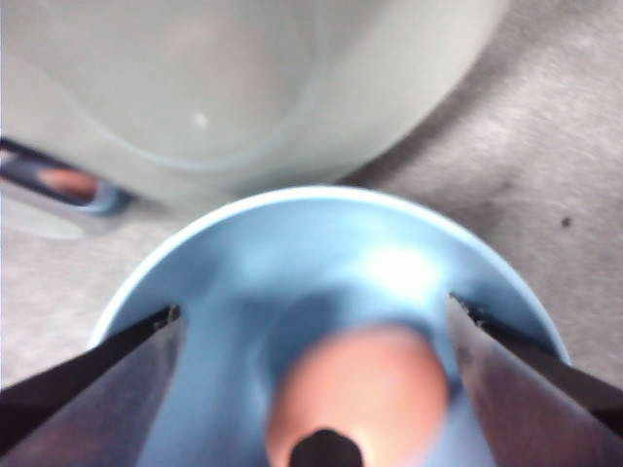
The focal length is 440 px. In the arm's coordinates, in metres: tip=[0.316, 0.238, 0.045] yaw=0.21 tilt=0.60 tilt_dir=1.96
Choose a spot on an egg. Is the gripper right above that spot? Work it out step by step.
Egg: at (360, 389)
Spot straight below the gripper: (323, 318)
Error right in the image ≈ 0.013 m
Error up in the image ≈ -0.020 m
Image right, in the arm's axes = (cos(yaw), sin(yaw)) = (cos(0.21), sin(0.21)) = (0.978, 0.208)
Image up, in the arm's axes = (-sin(yaw), cos(yaw)) = (-0.208, 0.978)
Move = error right × image right + error up × image up = 0.013 × (0.978, 0.208) + (-0.020) × (-0.208, 0.978) = (0.017, -0.017) m
New position = tip + move = (0.316, 0.238) + (0.017, -0.017) = (0.333, 0.221) m
Length of the move = √(0.017² + (-0.017)²) = 0.024 m
Lined up (within 0.02 m)? 0.024 ≥ 0.02, so no
